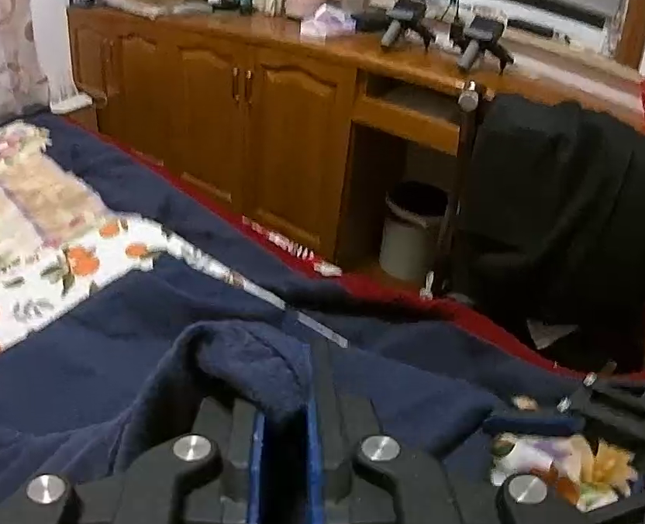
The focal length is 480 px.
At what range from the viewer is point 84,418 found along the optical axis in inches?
10.70

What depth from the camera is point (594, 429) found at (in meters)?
0.23

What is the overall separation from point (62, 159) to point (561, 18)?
151.2 cm

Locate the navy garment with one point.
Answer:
(248, 360)

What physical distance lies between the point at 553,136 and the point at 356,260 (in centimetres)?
109.6

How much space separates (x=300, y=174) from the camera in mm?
1453

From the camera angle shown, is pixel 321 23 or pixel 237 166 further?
pixel 237 166

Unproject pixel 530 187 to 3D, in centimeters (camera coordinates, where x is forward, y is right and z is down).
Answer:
(63.4, 30.0, -10.2)

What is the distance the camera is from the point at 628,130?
1.866 feet

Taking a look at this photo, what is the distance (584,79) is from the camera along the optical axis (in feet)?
3.88

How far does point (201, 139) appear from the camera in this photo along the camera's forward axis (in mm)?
1639

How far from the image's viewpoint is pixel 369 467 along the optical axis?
7.7 cm

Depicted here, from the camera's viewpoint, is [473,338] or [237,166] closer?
[473,338]

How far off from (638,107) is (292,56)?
3.366ft

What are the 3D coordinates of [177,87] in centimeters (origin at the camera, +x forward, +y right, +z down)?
(157.4, -51.4, -62.1)

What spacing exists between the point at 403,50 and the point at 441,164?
47.8cm

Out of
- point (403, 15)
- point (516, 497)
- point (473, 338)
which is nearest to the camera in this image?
point (516, 497)

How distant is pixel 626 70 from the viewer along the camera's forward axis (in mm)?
1118
